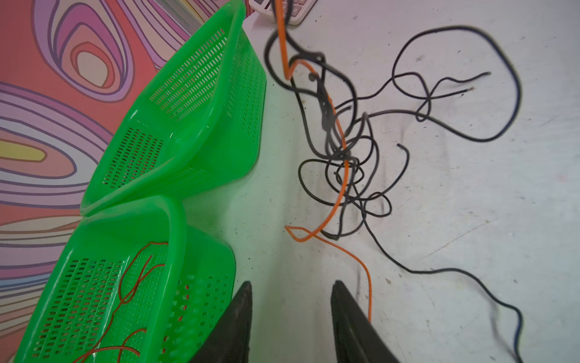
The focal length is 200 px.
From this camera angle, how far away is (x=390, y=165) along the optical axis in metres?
0.182

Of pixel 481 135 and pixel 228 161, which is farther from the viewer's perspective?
pixel 228 161

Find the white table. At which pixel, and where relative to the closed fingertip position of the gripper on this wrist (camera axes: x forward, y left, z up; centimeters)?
[470, 220], offset (4.5, -12.3, 2.4)

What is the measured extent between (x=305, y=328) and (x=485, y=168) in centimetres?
18.2

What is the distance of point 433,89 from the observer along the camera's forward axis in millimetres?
183

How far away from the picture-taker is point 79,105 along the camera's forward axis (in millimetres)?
404

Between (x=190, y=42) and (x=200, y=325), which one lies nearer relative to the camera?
(x=200, y=325)

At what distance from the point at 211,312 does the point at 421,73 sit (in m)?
0.294

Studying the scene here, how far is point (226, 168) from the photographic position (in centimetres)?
24.3

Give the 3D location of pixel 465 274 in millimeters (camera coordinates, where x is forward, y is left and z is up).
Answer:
(131, -113, -58)

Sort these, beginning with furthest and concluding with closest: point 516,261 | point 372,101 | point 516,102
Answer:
1. point 372,101
2. point 516,102
3. point 516,261

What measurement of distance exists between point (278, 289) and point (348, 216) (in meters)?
0.097

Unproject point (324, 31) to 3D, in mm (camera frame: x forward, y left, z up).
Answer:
(302, -48, 204)

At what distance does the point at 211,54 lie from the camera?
35.5 centimetres

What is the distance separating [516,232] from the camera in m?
0.125

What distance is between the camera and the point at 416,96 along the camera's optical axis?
189 millimetres

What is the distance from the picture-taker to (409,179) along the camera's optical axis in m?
0.169

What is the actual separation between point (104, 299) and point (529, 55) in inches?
24.75
